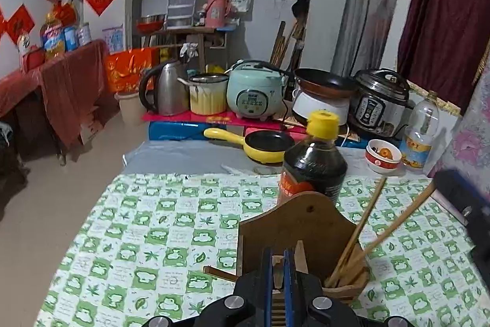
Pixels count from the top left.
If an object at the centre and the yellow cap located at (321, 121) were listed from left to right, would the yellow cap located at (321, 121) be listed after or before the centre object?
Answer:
After.
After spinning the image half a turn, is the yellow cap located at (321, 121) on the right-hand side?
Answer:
No.
